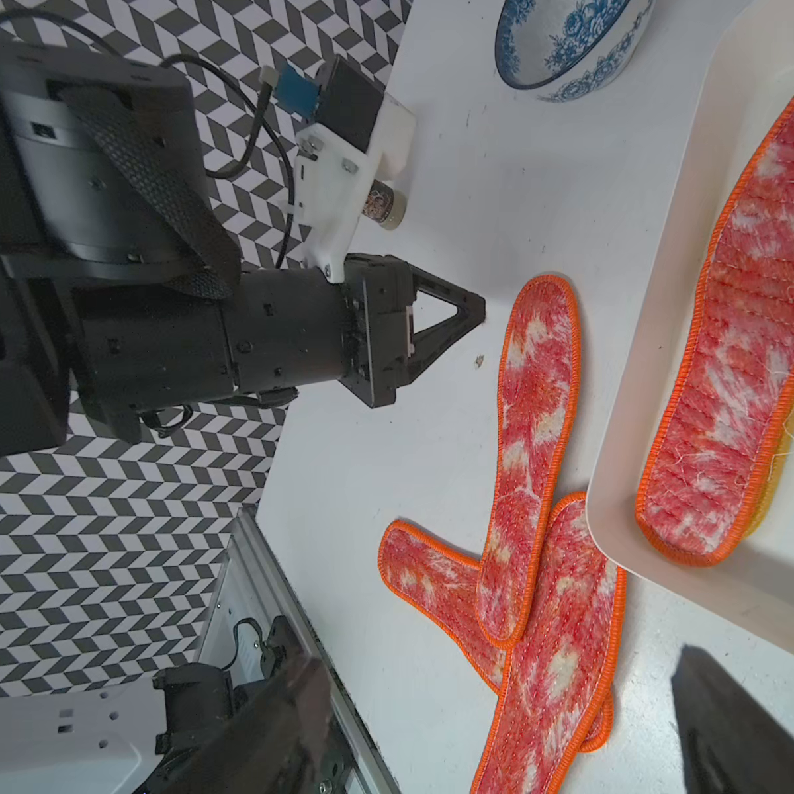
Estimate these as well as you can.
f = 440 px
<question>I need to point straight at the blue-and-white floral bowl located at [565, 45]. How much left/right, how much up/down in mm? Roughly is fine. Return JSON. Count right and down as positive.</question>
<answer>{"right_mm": 71, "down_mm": -170}</answer>
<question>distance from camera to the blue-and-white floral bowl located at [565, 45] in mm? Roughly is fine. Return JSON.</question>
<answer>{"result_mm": 330}</answer>
